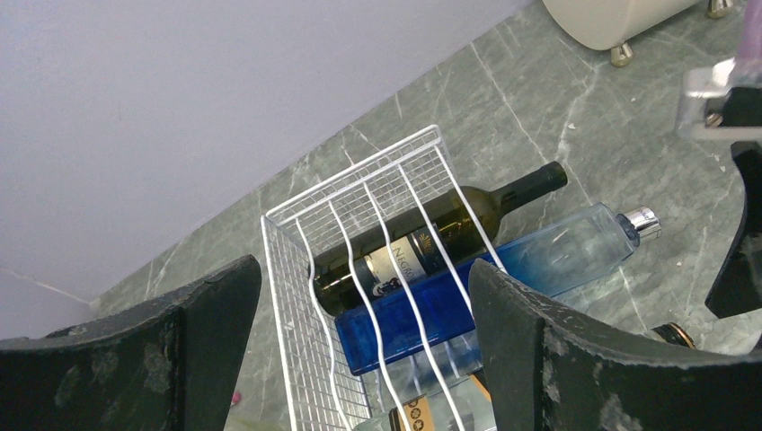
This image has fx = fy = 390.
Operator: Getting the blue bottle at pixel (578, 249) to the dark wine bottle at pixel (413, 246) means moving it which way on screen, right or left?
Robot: Left
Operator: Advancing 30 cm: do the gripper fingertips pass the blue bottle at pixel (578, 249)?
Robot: Yep
